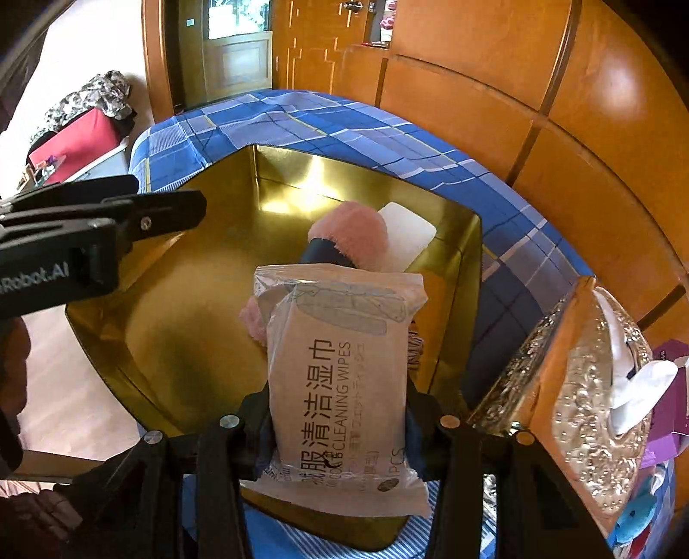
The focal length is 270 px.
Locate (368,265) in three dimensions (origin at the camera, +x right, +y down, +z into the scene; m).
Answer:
(0.021, -0.025, 0.187)

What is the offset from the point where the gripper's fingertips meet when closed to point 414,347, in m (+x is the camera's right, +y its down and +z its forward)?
(0.050, -0.005, 0.042)

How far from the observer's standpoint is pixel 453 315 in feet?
0.654

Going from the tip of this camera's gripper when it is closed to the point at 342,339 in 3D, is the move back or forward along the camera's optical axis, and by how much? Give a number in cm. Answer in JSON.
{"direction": "back", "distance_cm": 3.3}

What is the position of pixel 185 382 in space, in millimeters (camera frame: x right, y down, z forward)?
(-112, 61, 165)

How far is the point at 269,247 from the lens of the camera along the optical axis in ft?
0.787

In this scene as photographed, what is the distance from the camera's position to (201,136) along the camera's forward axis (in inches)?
15.23

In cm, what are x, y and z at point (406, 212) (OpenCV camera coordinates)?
(6.9, -8.9, 25.1)

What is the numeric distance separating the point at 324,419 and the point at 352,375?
0.018 meters

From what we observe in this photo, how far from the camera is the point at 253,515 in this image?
12.0cm

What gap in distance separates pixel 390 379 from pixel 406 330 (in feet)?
0.065

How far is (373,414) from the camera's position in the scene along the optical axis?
8.6 cm

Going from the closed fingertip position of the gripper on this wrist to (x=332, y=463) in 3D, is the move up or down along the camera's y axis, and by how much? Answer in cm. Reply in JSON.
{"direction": "down", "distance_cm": 2.1}

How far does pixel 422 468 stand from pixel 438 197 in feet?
0.769

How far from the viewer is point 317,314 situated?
0.325 feet

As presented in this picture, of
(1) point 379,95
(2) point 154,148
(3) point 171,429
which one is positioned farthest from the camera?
(1) point 379,95

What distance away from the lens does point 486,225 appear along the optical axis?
292 mm

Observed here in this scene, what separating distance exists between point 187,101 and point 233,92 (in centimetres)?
59.0

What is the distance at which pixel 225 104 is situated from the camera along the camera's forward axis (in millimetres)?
529

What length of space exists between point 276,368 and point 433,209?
22.2 centimetres

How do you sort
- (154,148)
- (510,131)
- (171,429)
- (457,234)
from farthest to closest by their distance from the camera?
(154,148) > (510,131) > (457,234) > (171,429)

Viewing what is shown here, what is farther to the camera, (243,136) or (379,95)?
(379,95)

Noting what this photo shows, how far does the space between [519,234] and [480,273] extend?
7.98 inches

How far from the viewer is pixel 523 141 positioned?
0.315 meters

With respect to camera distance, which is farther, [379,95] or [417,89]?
[379,95]

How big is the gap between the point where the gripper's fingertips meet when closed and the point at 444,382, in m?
0.069

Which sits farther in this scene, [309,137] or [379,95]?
[379,95]
